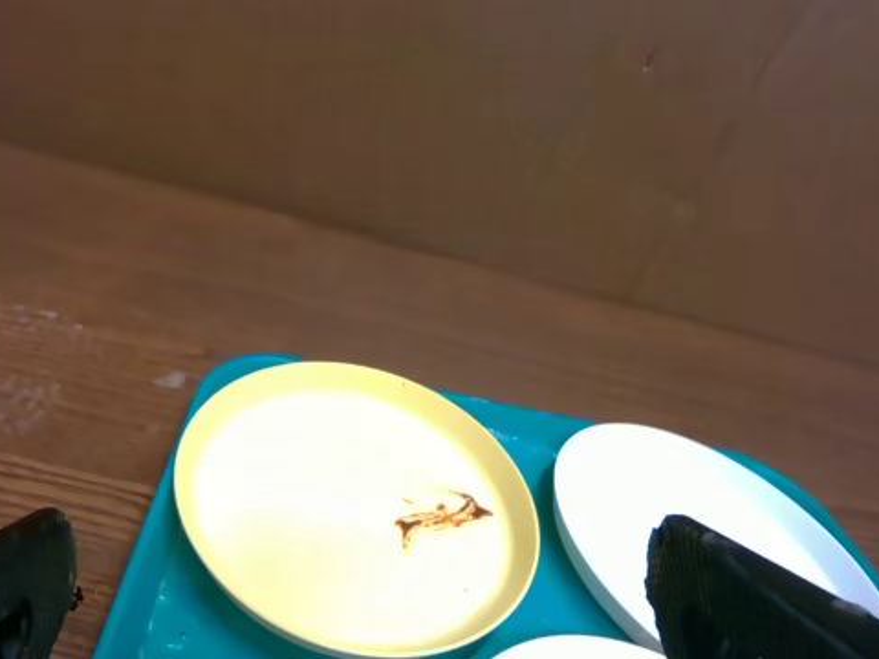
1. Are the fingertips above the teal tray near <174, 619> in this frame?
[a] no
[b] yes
[b] yes
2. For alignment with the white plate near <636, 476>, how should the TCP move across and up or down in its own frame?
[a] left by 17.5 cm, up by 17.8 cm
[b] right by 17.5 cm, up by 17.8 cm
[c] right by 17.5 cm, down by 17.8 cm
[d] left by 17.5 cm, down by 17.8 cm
[c] right by 17.5 cm, down by 17.8 cm
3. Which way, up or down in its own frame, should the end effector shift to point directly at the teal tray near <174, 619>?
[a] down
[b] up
[a] down
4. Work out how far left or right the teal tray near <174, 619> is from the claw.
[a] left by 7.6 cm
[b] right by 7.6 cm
[a] left by 7.6 cm
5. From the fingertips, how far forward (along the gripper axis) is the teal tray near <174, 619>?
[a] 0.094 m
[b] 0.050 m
[a] 0.094 m
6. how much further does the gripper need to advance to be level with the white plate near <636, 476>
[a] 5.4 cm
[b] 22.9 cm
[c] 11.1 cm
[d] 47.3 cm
[b] 22.9 cm
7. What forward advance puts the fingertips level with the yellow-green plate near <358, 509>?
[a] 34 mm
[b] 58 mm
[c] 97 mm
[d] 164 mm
[d] 164 mm
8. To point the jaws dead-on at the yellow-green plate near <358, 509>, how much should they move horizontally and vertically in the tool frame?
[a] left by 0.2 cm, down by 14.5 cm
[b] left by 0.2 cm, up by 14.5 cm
[a] left by 0.2 cm, down by 14.5 cm
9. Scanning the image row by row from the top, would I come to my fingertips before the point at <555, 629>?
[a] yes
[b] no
[a] yes
